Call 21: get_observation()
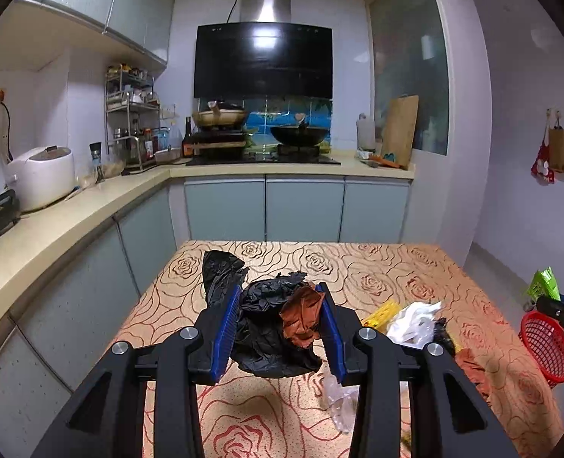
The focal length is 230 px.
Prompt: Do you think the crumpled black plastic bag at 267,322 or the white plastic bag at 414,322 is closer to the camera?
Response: crumpled black plastic bag

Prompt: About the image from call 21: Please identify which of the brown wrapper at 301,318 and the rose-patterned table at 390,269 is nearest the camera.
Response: brown wrapper

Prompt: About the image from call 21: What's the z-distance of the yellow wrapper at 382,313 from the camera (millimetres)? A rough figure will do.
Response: 215

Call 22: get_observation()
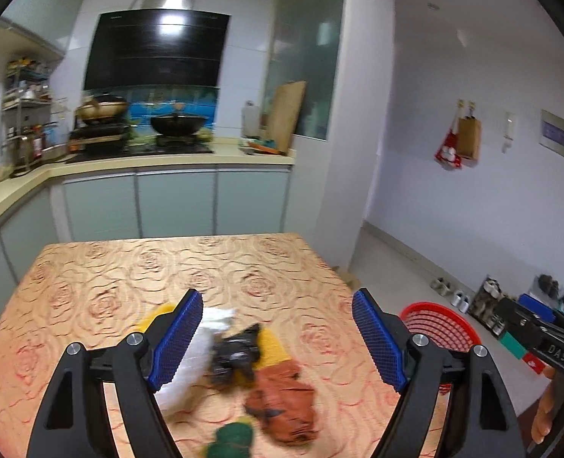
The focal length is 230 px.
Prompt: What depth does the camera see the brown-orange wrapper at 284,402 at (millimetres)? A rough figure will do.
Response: 166

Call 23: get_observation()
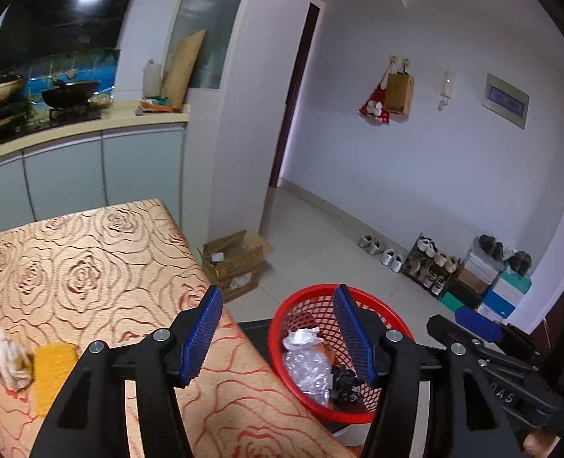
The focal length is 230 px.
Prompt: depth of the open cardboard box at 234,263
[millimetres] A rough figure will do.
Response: 983

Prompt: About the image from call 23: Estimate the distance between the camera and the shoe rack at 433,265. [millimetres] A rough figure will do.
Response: 1405

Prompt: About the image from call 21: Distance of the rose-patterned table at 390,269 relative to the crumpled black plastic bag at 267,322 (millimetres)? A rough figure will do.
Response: 396

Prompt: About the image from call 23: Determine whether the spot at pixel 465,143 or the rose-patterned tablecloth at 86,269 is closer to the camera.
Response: rose-patterned tablecloth at 86,269

